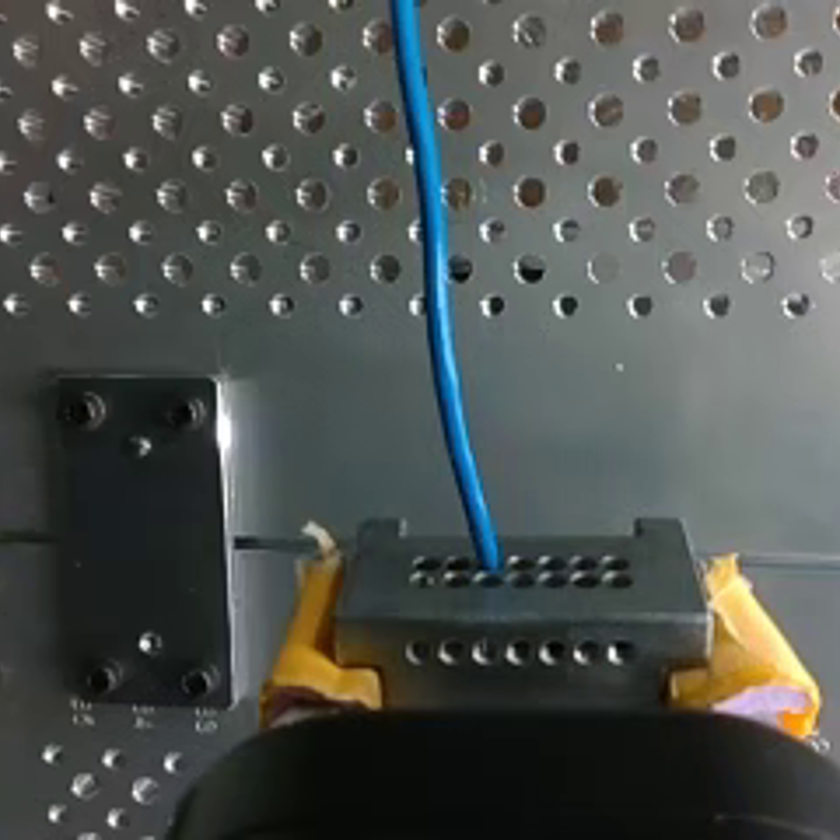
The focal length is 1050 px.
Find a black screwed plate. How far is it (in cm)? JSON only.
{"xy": [141, 533], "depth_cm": 30.9}
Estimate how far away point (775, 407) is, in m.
0.28
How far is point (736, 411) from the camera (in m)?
0.28
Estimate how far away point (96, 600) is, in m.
0.32
